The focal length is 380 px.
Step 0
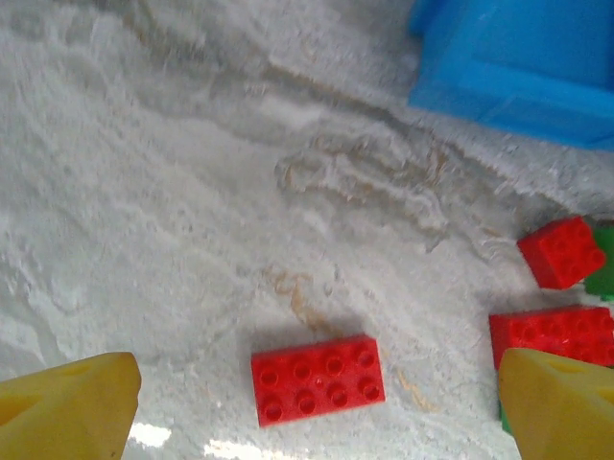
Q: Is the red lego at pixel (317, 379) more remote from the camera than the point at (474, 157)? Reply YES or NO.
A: NO
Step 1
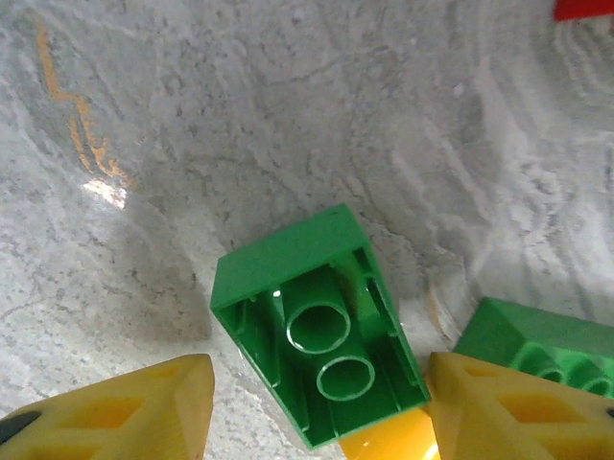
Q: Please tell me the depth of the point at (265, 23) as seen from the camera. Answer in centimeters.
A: 7.2 cm
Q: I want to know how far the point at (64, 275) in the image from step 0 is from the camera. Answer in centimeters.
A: 19.0 cm
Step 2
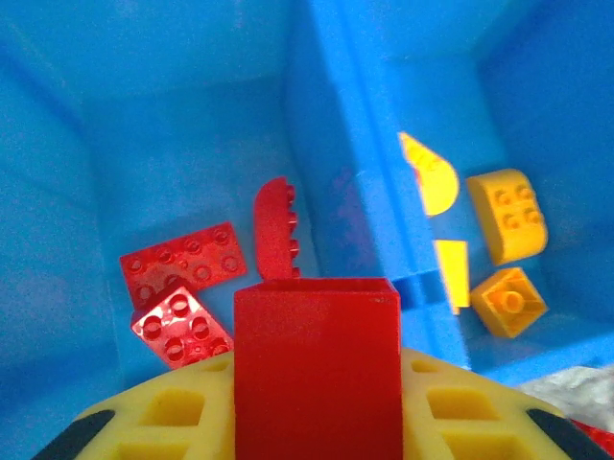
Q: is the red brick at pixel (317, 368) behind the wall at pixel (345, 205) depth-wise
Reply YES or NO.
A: NO
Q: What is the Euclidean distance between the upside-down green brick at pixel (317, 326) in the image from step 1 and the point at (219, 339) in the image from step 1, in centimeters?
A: 3.3 cm
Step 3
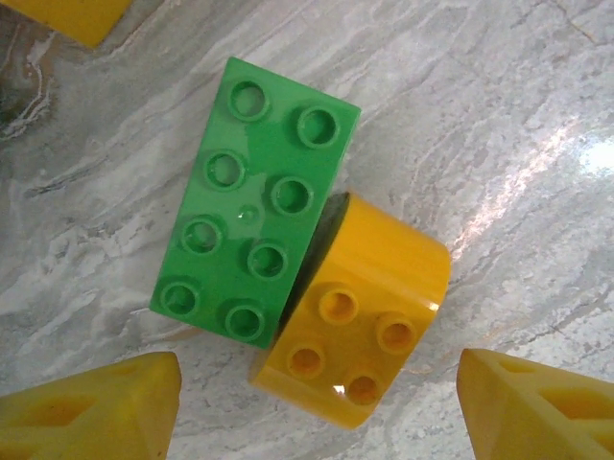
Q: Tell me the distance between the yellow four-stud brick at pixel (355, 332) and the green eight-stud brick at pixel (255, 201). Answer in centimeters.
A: 4.0 cm
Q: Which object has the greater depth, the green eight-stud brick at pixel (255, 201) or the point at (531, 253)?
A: the point at (531, 253)
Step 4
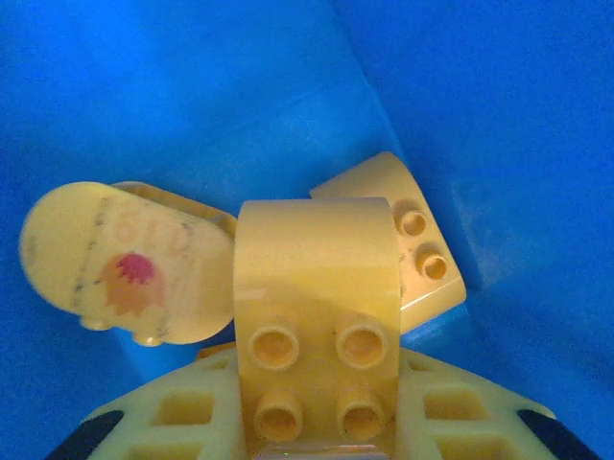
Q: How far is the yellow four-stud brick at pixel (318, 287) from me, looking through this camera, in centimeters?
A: 6.7 cm
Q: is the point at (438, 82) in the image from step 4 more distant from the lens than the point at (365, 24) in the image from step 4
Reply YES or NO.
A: NO
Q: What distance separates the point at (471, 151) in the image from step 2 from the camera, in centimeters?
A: 26.9 cm
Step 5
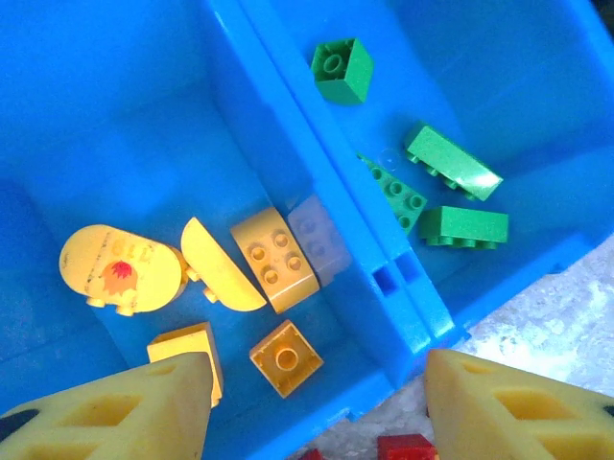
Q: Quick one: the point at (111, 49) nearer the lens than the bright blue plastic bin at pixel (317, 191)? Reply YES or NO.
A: NO
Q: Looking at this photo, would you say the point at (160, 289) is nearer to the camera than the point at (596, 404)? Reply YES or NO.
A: NO
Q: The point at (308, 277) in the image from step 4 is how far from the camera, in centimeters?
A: 6.7 cm
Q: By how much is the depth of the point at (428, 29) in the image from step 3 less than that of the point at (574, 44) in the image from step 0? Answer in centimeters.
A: 14.5 cm
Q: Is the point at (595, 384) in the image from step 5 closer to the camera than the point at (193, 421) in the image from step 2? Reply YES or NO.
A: NO
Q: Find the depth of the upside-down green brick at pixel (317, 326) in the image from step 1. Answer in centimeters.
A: 8.2 cm
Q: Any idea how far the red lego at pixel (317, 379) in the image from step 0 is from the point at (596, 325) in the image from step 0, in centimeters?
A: 15.8 cm
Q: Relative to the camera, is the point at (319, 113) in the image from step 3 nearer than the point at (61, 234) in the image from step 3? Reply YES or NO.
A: YES
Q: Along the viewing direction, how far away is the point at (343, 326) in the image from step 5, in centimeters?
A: 24.4 cm
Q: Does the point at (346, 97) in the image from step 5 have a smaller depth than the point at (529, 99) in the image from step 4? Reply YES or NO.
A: NO
